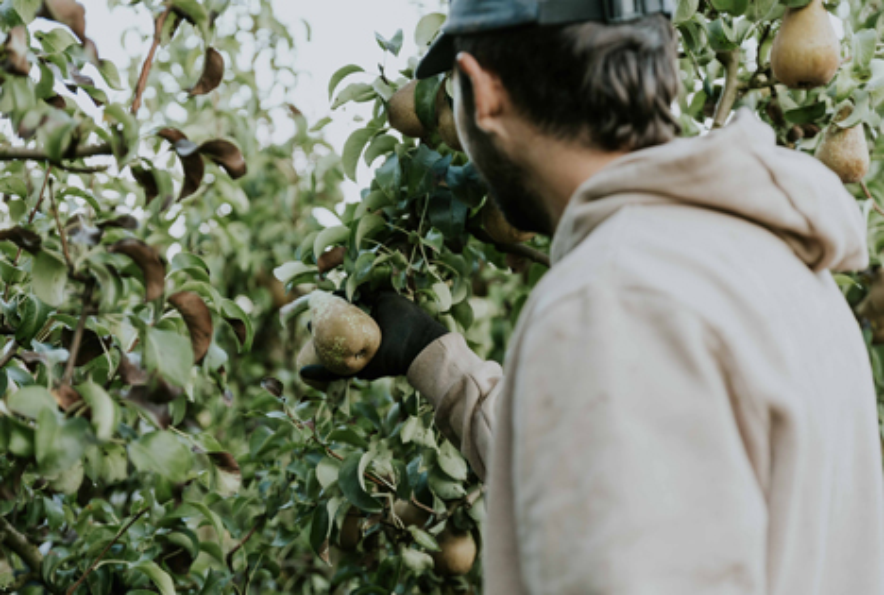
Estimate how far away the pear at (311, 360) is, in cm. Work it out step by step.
Edges: (305, 342), (323, 391)
True size: about 8.5 cm
Size in pixels = sqrt((323 - 305)^2 + (391 - 342)^2) = 52 px
Focal length: about 940 px
Distance = focal length * true size / size in pixels = 940 * 8.5 / 52 = 153.7 cm
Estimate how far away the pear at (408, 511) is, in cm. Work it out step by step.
Edges: (393, 503), (425, 523)
True size: about 6.5 cm
Size in pixels = sqrt((425 - 393)^2 + (523 - 503)^2) = 38 px
Distance = focal length * true size / size in pixels = 940 * 6.5 / 38 = 160.8 cm
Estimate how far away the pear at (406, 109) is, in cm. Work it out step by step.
Edges: (410, 81), (418, 138)
True size: about 8.5 cm
Size in pixels = sqrt((418 - 410)^2 + (138 - 81)^2) = 58 px
Distance = focal length * true size / size in pixels = 940 * 8.5 / 58 = 137.8 cm
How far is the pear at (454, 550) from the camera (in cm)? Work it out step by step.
Edges: (450, 529), (450, 576)
True size: about 8.1 cm
Size in pixels = 576 - 529 = 47 px
Distance = focal length * true size / size in pixels = 940 * 8.1 / 47 = 162.0 cm
